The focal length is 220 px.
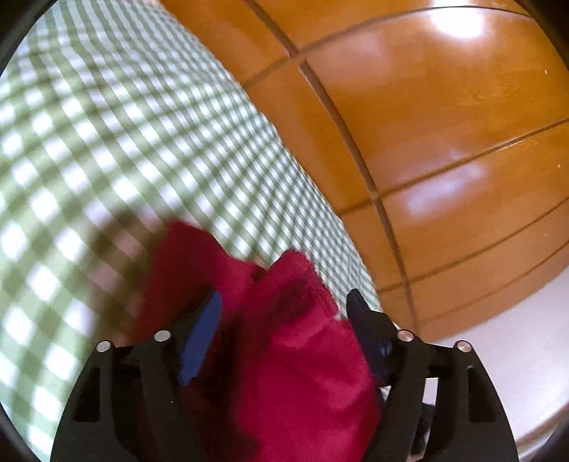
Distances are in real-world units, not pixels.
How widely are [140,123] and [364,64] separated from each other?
0.434 m

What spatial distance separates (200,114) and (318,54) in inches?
12.13

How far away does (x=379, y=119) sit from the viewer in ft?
1.324

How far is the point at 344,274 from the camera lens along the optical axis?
47.9 centimetres

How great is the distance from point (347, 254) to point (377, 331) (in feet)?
1.602

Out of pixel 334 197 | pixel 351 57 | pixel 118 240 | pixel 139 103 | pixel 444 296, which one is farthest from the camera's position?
pixel 444 296

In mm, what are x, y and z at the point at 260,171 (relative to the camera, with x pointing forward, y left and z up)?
(308, 35, 97)

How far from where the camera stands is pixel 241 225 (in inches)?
9.04

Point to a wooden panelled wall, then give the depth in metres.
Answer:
(427, 124), 0.375 metres

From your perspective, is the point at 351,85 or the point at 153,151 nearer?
the point at 153,151

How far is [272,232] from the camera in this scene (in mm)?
279

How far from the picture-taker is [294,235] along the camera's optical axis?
0.334m

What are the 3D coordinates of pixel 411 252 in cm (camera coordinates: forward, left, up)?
(62.1, -41.1, -5.0)

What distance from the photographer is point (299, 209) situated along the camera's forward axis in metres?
0.383

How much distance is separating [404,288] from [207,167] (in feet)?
2.601

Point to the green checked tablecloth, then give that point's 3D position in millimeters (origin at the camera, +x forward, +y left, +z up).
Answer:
(107,142), at (114, 135, 72)

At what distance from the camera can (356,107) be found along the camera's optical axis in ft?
1.303

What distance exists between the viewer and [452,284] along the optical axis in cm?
67.4

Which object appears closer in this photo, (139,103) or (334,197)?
(139,103)

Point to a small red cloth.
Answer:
(285, 341)
